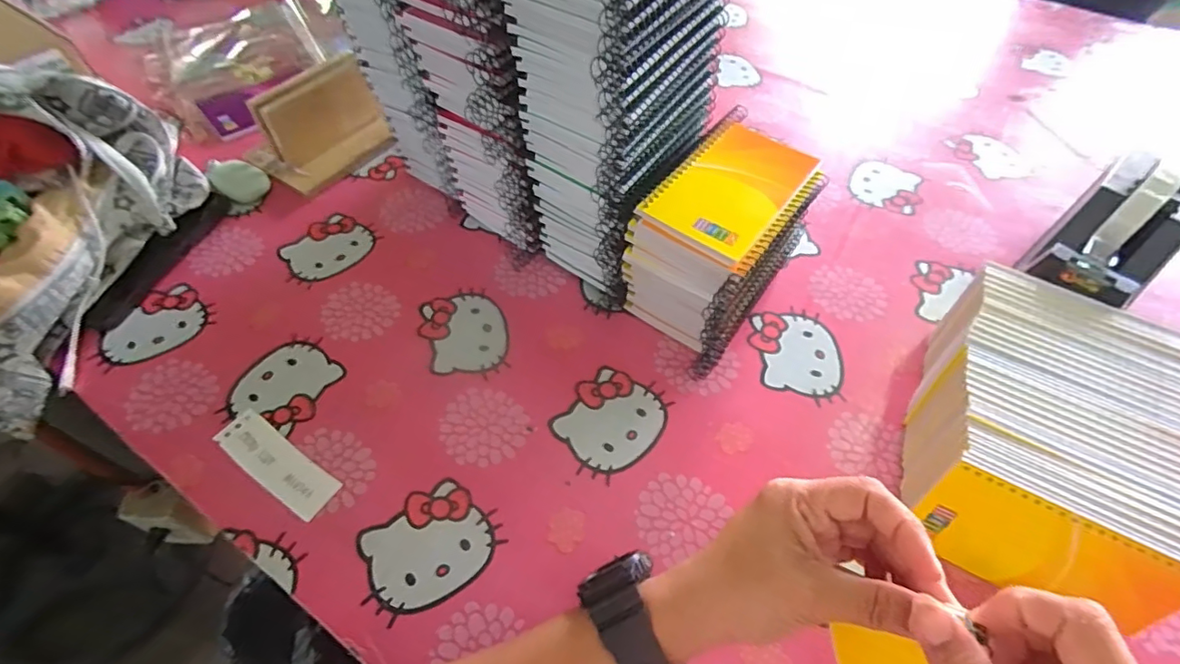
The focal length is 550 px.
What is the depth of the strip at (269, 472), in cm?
39.3
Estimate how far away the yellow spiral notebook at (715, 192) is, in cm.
40.0
